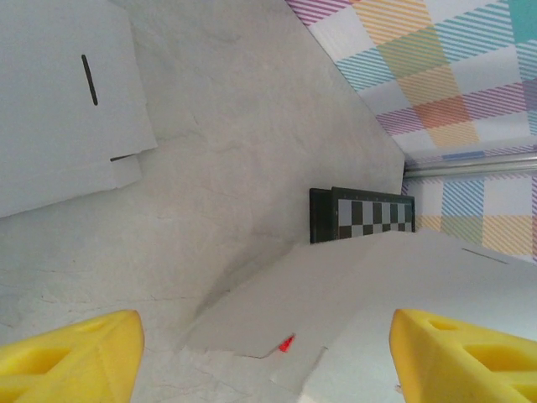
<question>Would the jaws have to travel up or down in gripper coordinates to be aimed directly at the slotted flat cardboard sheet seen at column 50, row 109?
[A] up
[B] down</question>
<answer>A</answer>
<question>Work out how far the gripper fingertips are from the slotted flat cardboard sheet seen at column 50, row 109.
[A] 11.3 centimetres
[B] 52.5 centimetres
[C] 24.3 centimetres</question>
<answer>C</answer>
